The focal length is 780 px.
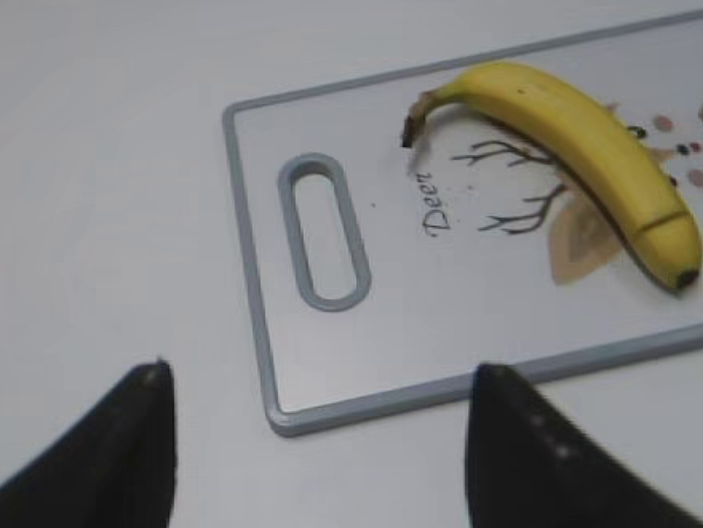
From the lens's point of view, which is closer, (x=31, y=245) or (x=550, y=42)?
(x=31, y=245)

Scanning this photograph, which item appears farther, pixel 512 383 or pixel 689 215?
pixel 689 215

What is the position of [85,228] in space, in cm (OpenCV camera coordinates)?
(-15.9, -2.1, 46.1)

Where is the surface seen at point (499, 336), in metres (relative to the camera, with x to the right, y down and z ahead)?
(0.073, 0.036, 0.400)

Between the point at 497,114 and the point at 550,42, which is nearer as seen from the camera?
the point at 497,114

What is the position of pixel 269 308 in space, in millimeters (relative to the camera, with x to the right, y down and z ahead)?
(-44, 23, 416)

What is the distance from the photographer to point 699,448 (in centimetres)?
37.3

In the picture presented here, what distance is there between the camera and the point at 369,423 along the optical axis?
0.39 metres

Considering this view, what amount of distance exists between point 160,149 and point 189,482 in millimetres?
216

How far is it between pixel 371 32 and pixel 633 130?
186mm

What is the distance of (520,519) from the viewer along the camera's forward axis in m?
0.10

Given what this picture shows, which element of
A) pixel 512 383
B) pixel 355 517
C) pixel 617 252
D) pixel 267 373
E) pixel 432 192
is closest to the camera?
pixel 512 383

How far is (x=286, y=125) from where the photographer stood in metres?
0.49

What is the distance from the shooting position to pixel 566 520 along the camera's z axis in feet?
0.27

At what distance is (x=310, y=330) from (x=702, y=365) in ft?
0.62

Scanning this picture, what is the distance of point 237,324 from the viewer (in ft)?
1.37

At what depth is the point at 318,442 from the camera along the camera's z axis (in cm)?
38.3

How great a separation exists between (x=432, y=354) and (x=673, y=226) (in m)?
0.13

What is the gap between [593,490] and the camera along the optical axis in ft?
0.28

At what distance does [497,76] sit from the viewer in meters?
0.46

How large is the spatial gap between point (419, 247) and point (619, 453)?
0.456 feet

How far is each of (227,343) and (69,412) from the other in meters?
0.09

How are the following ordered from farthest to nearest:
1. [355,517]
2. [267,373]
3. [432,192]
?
[432,192] → [267,373] → [355,517]
